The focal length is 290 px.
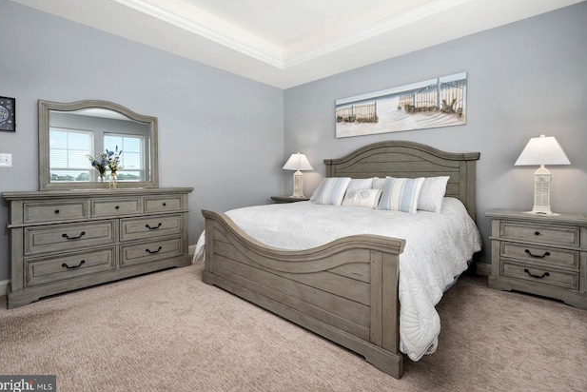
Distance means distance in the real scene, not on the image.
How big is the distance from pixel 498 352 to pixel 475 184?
73.5 inches

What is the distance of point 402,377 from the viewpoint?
149 cm

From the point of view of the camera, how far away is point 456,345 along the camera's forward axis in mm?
1759

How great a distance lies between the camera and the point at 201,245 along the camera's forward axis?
2.78 m

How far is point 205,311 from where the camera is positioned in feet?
7.34

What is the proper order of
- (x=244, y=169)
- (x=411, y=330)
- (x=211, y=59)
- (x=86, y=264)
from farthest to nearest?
1. (x=244, y=169)
2. (x=211, y=59)
3. (x=86, y=264)
4. (x=411, y=330)

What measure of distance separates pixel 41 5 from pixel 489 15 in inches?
158

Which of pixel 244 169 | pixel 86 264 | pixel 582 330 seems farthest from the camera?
pixel 244 169

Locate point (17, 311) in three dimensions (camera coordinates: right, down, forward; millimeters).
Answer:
(-2083, 872, 2242)

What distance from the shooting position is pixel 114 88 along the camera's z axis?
3.10 m

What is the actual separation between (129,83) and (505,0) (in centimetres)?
368

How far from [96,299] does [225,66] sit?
308cm

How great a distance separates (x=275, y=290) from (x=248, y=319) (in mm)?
271

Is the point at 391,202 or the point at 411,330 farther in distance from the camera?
the point at 391,202

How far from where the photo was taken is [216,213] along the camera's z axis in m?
2.64

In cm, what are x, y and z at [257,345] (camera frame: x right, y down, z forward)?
(-22, 90, 177)

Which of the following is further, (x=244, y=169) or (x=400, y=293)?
(x=244, y=169)

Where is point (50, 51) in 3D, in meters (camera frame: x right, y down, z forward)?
(-2.23, -1.33, 2.71)

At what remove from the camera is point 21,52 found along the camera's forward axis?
8.42ft

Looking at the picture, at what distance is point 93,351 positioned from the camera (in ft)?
5.63

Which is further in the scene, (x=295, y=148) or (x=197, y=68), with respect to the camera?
(x=295, y=148)

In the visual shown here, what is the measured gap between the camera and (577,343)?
1.76 m

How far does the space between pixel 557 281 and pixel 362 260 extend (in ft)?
6.19
